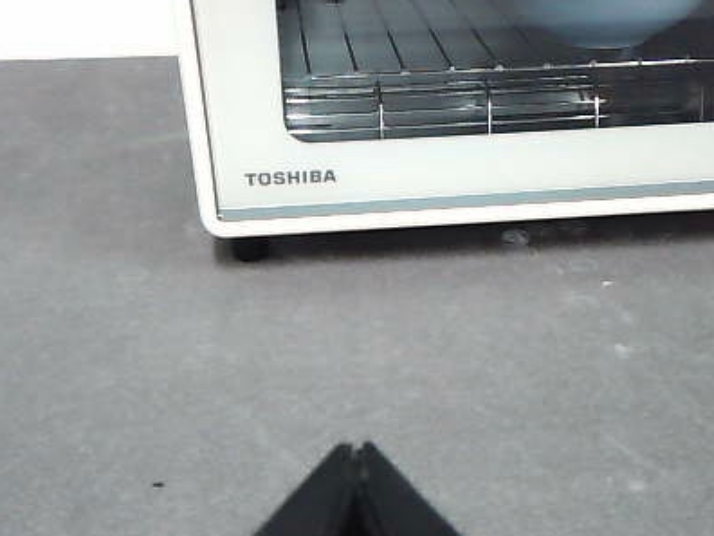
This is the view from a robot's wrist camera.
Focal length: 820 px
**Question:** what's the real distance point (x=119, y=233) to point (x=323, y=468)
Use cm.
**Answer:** 33.4 cm.

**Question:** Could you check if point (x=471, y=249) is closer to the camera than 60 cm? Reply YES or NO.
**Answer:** YES.

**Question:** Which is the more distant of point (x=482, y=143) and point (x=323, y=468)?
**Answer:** Point (x=482, y=143).

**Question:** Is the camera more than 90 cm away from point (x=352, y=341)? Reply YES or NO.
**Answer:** NO.

